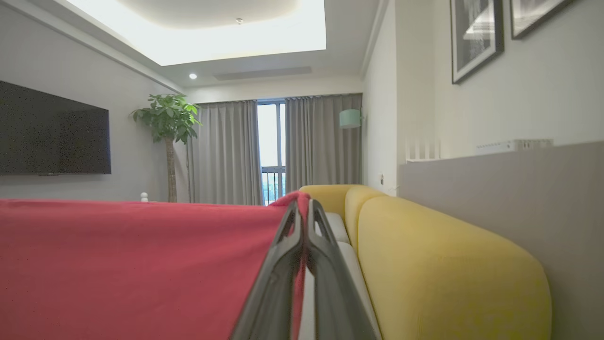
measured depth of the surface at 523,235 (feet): 1.9
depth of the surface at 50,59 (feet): 6.5
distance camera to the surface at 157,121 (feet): 9.9
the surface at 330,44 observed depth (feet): 8.9
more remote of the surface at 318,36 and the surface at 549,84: surface at 318,36
